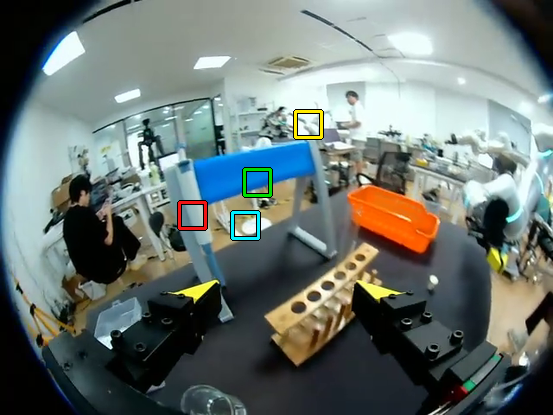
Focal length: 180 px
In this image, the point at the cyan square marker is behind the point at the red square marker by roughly 5.9 feet.
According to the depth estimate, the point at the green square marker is 1.0 feet from the camera.
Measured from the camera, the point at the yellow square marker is 8.6 feet away.
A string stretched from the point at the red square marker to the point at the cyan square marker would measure 6.0 feet.
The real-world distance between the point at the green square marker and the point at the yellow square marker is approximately 8.9 feet.
